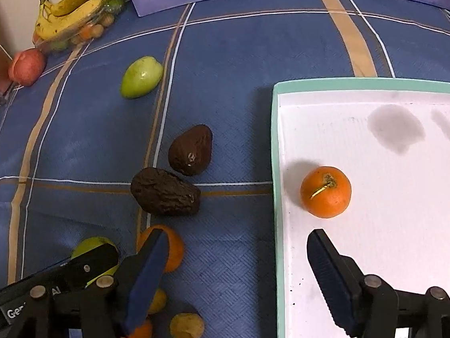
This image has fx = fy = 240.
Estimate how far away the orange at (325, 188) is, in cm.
15.7
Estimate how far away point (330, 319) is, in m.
0.14
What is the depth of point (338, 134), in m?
0.19
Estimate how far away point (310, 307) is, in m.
0.15
